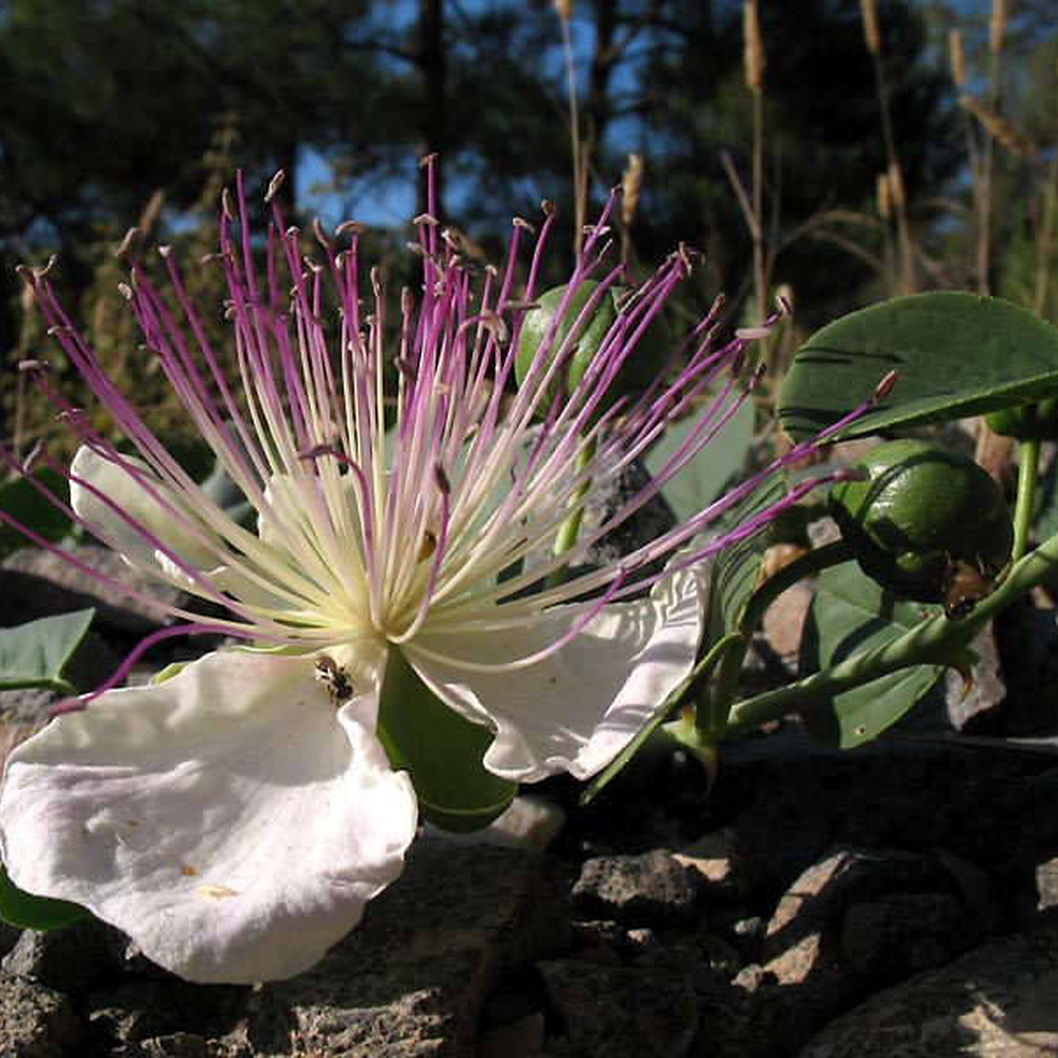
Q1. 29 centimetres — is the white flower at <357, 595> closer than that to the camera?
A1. Yes

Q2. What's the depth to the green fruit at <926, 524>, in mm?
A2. 151 millimetres

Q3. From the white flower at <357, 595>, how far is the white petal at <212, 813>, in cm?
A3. 2.5 centimetres

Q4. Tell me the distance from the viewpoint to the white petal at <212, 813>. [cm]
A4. 14.8 centimetres

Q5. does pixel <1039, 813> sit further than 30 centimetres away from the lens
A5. No

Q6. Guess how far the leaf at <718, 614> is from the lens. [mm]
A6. 156 millimetres

